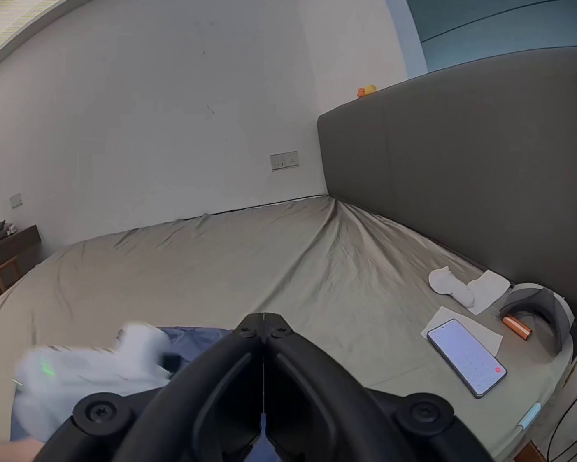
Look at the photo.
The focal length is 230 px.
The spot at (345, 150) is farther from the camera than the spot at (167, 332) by 65.8 centimeters.
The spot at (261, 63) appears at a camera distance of 120.6 centimeters.
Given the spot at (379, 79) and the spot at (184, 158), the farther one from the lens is the spot at (184, 158).
